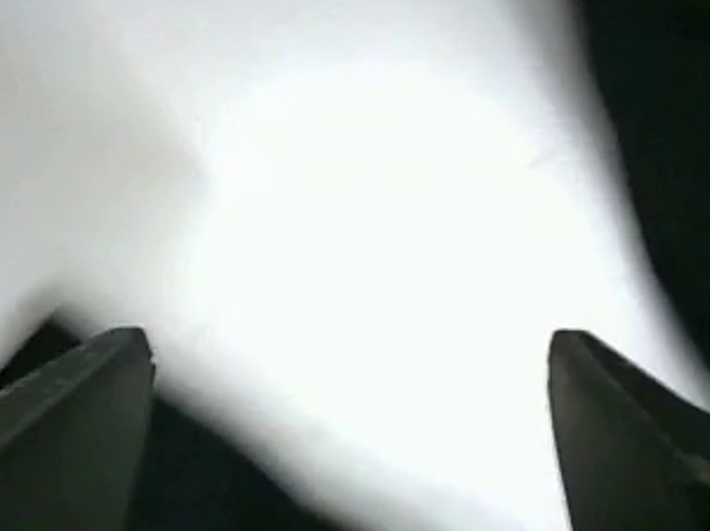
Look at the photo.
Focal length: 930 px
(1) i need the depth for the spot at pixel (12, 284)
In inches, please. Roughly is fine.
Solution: 9 inches.
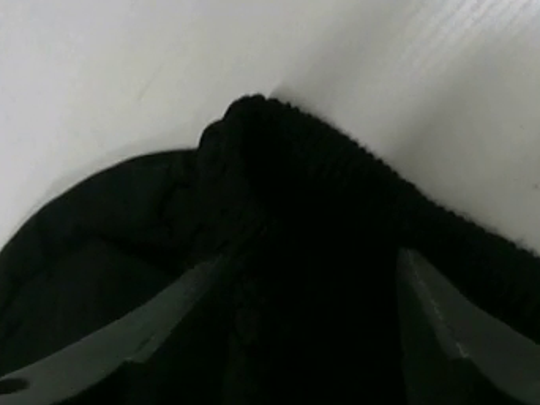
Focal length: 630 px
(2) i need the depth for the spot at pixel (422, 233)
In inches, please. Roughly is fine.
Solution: 6 inches.
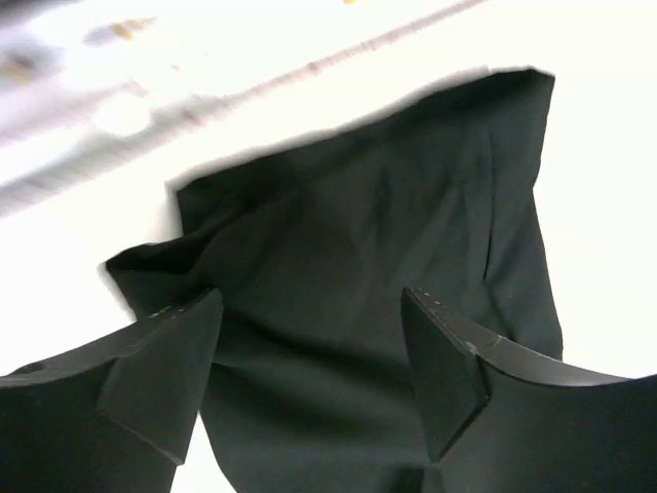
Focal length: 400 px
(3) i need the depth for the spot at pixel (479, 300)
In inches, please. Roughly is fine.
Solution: 9 inches.
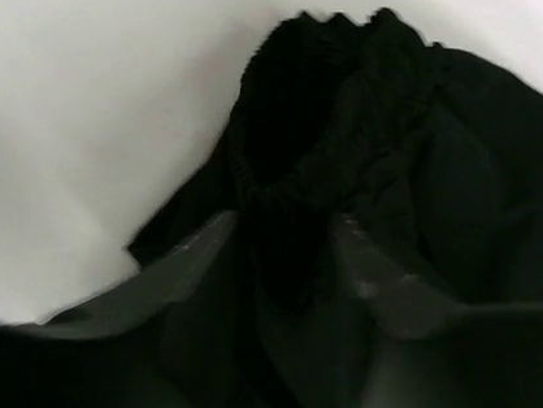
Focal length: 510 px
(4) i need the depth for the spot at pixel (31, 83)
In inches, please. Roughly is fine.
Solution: 9 inches.
